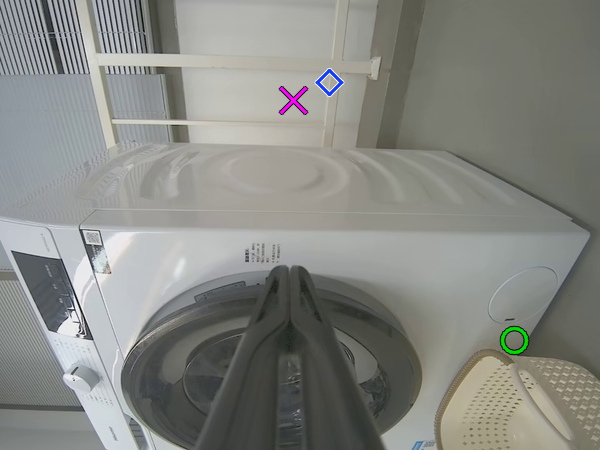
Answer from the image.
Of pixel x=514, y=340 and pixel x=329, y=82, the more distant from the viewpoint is pixel x=329, y=82.
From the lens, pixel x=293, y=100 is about 106.9 centimeters away.
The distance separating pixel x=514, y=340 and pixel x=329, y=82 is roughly 87.8 centimeters.
